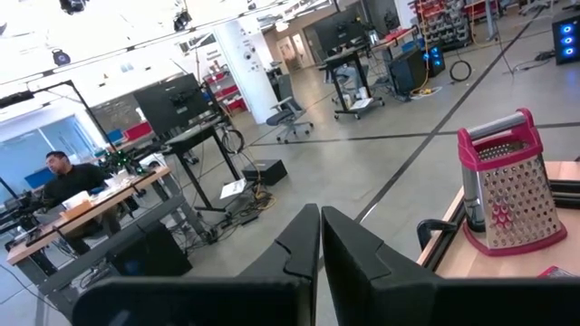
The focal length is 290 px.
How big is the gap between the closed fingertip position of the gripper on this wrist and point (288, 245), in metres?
0.039

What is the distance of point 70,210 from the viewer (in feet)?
7.727

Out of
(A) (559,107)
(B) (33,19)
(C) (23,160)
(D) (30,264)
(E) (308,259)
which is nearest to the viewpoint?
(E) (308,259)

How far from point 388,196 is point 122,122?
4.449 metres

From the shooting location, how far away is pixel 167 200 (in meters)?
2.774

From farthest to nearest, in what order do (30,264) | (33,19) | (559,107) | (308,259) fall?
(33,19), (559,107), (30,264), (308,259)

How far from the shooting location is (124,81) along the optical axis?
4.804 metres

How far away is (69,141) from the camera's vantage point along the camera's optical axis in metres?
4.518

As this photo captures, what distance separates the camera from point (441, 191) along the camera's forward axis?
2.147 meters

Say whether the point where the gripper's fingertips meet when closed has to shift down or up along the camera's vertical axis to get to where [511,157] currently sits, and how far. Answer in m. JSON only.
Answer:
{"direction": "up", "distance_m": 0.033}

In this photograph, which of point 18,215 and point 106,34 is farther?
point 106,34

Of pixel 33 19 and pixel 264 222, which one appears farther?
pixel 33 19

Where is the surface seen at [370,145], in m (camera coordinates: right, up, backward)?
(0.894, 0.236, -3.384)

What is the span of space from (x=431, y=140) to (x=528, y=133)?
8.517 ft

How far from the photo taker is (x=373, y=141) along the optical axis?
3.413m

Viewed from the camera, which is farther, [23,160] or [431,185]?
[23,160]

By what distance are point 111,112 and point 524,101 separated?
18.182 feet

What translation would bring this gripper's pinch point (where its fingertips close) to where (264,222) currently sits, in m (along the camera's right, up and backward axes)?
(-0.284, -0.525, -2.716)

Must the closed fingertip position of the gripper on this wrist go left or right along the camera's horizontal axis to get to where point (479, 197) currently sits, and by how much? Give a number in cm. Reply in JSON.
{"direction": "right", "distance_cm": 32.4}

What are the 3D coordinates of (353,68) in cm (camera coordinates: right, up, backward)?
(99.6, 158.7, -476.5)

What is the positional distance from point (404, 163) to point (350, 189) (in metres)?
0.565

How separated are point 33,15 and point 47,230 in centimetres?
336.4

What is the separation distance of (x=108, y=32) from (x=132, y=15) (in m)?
0.447

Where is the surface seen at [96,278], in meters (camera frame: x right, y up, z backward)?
(-1.683, -0.967, -2.490)

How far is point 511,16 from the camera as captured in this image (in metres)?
5.876

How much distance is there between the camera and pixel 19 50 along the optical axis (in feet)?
12.816

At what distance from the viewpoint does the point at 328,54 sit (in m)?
3.972
